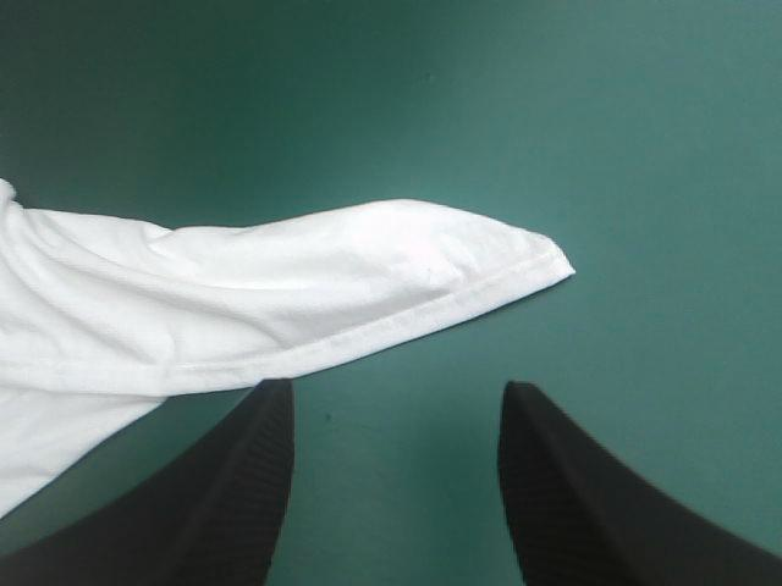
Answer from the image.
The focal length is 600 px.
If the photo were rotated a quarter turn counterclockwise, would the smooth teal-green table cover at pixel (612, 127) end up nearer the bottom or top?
top

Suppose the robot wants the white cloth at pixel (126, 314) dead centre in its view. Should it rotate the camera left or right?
left

